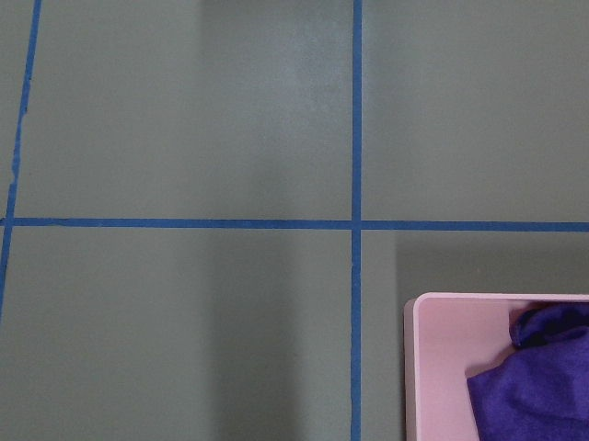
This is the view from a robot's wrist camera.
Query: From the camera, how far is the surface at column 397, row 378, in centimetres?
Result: 43.8 cm
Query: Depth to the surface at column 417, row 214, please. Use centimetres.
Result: 46.0 cm
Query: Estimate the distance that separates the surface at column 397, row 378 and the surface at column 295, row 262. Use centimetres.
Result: 15.9 cm
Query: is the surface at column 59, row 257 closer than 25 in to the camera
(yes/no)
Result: Yes
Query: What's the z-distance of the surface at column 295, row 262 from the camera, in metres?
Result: 0.463 m
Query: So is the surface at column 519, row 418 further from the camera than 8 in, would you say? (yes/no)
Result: Yes
